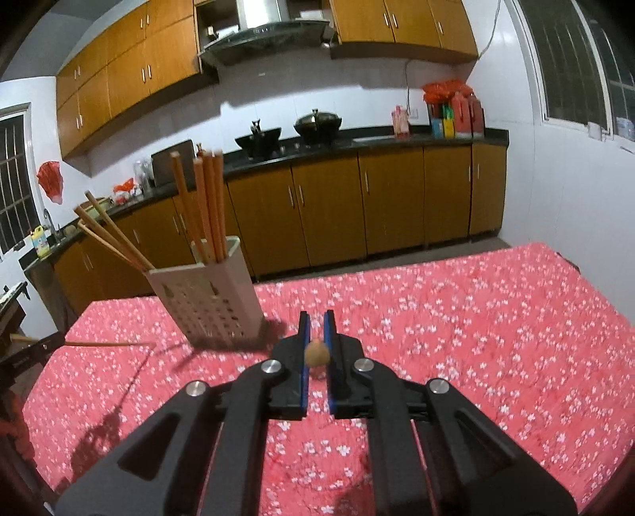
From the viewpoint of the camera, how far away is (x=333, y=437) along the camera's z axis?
7.59 inches

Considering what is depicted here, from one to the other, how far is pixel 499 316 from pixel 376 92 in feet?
6.23

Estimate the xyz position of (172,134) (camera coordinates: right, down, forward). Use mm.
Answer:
(-1197, -1037, 1578)

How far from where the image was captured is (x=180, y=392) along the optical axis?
2.38 inches

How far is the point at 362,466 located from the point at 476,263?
403 mm

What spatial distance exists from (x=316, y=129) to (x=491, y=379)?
5.024 feet

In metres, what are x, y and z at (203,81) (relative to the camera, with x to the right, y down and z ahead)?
(-0.825, -1.294, 1.292)

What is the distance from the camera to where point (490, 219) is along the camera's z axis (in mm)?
1502

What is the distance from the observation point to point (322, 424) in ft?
0.68

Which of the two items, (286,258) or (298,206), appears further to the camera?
(286,258)

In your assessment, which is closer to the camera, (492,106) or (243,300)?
(243,300)

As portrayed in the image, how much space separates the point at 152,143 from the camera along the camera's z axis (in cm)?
158.2

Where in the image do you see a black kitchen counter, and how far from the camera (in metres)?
(357, 144), 1.322 metres

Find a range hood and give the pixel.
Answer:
(261,31)

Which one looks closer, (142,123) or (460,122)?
(460,122)

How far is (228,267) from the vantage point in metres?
0.25

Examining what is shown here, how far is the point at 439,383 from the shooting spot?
66mm

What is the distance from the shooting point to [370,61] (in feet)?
4.67

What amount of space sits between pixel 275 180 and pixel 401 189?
0.75 meters
